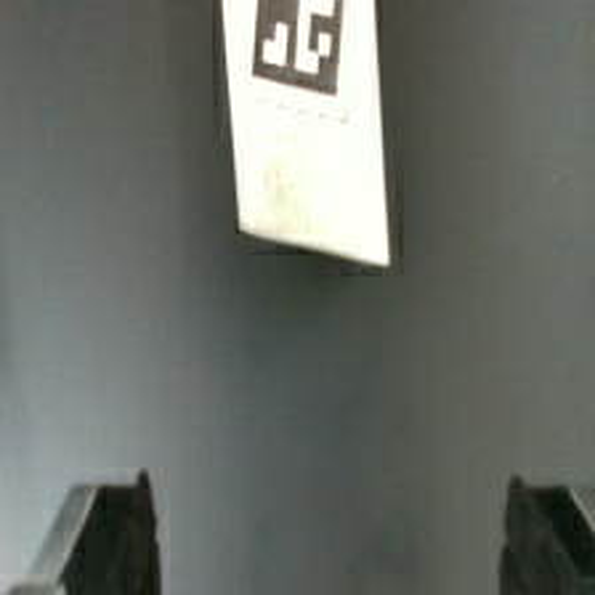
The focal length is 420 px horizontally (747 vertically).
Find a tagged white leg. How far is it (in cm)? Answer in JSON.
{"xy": [314, 139], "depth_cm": 9.6}
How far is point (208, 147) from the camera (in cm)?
13.2
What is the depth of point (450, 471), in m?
0.13
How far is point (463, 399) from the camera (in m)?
0.13
